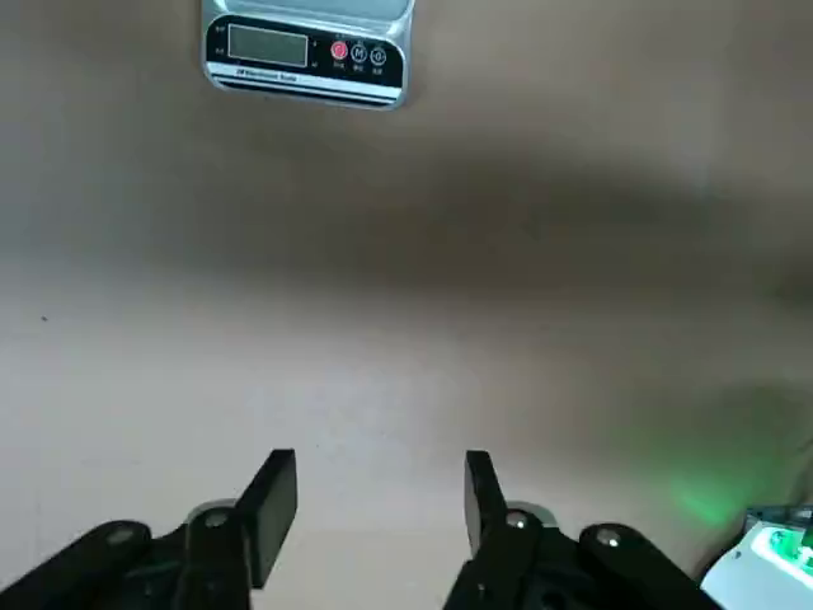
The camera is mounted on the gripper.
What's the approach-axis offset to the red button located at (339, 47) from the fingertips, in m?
Approx. 0.234 m.
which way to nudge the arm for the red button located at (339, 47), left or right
Should be left.
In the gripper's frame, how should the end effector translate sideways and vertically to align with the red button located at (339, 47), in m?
Move 0.047 m left and 0.218 m up.
